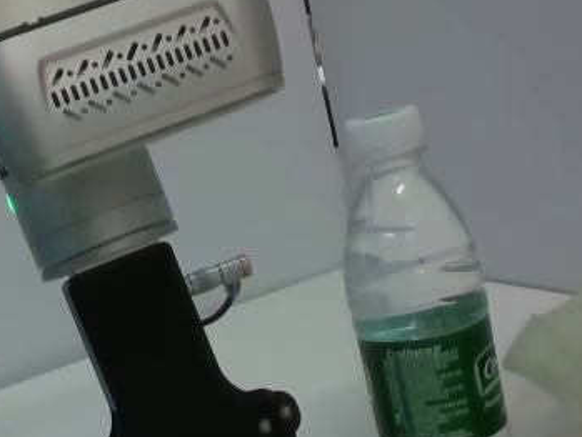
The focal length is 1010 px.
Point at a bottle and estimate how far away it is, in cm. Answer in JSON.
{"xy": [431, 329], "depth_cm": 43.8}
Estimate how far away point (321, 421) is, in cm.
60.2
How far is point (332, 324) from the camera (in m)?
0.785
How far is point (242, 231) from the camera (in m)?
0.911
